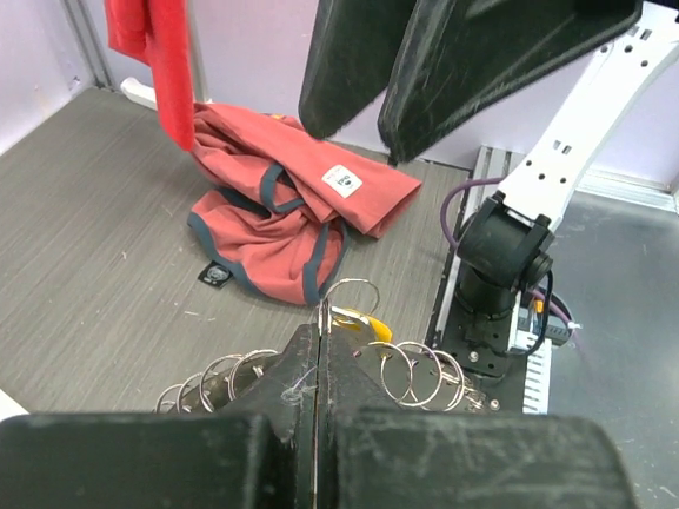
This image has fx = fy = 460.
The small dark tag: how far in front of the fingers, along the direction the hand points? Tell me briefly.

Looks like 0.289 m.

what sideways move puts the gripper in line with the small dark tag? Tell me briefly.

My estimate is 0.130 m to the left.

